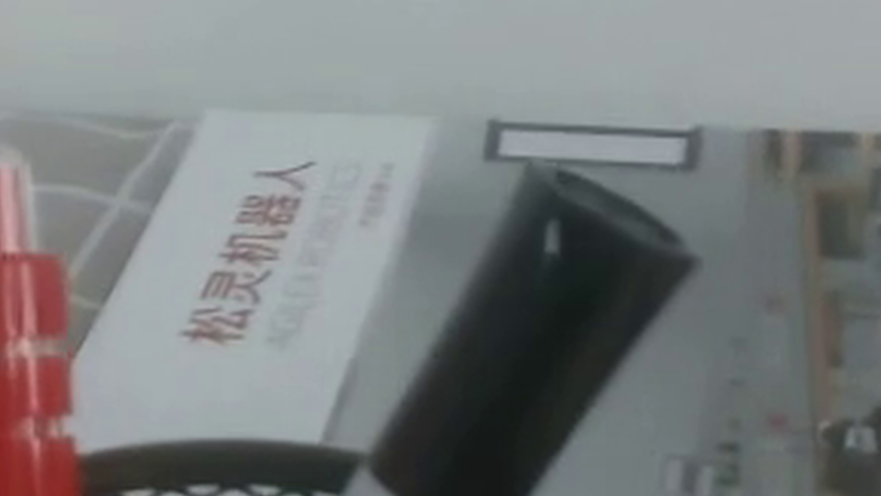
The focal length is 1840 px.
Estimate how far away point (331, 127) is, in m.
0.410
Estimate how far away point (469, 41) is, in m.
0.447
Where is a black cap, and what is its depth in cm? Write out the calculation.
Location: (576, 274)
Edge pixels: (455, 319), (597, 397)
Size in pixels = √((597 − 455)² + (397 − 319)²) = 162 px
Actual size ≈ 1.4 cm
Depth = focal length × actual size ÷ size in pixels = 1840 × 1.4 ÷ 162 = 15.9 cm
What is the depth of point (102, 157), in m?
0.455
